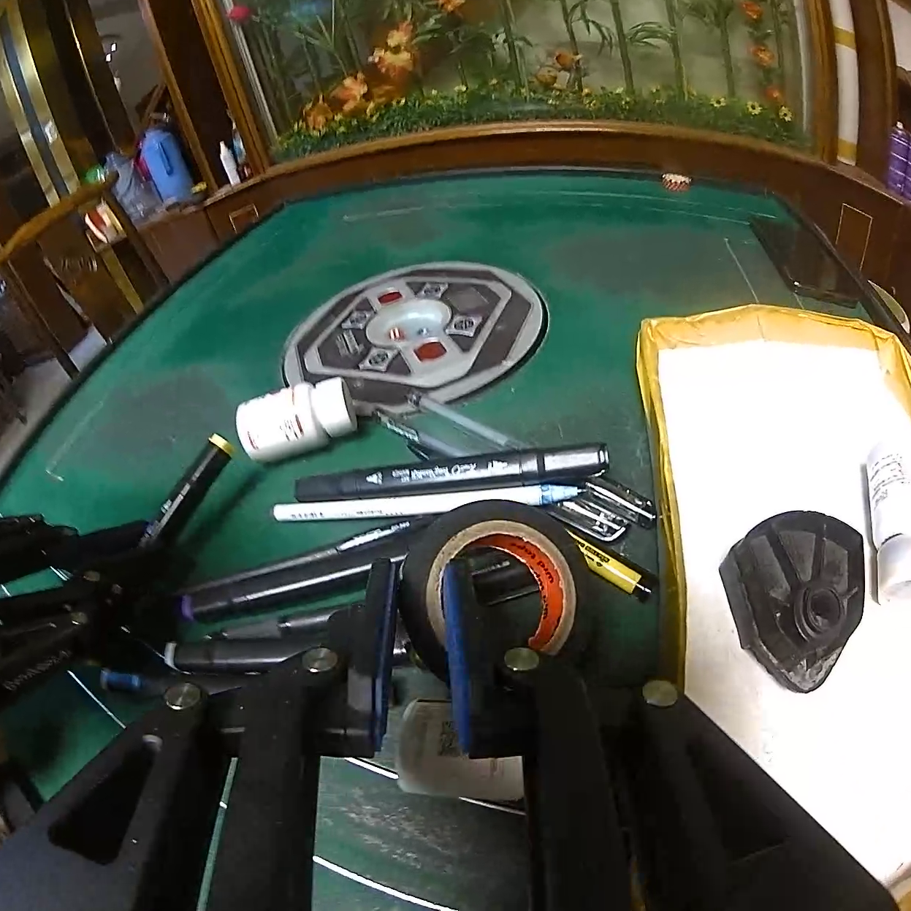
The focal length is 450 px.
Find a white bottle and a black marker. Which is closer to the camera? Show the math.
White bottle: pixel (282, 424), depth ≈ 22.7 cm
Black marker: pixel (505, 467), depth ≈ 18.2 cm
Depths: 18.2 < 22.7
Answer: black marker
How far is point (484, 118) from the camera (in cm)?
102.0
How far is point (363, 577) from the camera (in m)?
0.18
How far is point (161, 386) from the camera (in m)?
0.35
